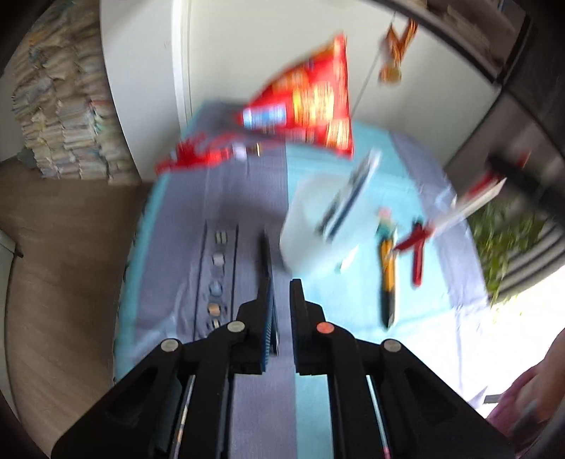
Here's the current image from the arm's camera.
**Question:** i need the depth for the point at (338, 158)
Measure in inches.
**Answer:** 14 inches

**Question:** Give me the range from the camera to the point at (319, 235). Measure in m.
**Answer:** 0.16 metres

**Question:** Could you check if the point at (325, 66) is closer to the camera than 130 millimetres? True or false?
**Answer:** False

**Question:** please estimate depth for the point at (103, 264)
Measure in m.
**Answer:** 0.64 metres

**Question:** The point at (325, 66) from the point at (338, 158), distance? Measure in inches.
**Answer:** 6 inches

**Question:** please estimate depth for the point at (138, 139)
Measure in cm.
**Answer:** 58 centimetres

